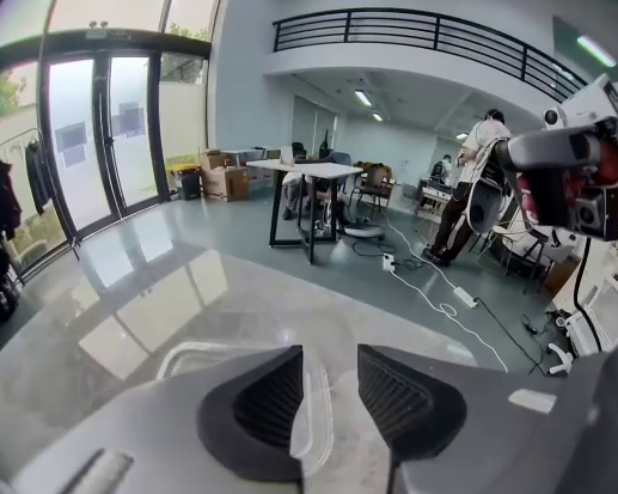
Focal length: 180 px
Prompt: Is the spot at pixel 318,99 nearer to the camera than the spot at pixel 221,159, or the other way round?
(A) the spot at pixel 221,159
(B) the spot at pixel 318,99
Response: (A)

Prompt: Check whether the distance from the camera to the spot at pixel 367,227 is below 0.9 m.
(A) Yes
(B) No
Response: (B)

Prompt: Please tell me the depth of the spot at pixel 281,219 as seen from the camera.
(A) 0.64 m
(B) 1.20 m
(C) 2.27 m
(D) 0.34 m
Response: (C)

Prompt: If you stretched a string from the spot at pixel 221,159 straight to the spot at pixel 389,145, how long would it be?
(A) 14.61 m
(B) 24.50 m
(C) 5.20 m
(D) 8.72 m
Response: (C)

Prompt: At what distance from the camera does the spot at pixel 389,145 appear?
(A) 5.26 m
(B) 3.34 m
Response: (A)

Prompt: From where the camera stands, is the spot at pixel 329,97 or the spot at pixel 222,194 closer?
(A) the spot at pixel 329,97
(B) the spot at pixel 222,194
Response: (B)

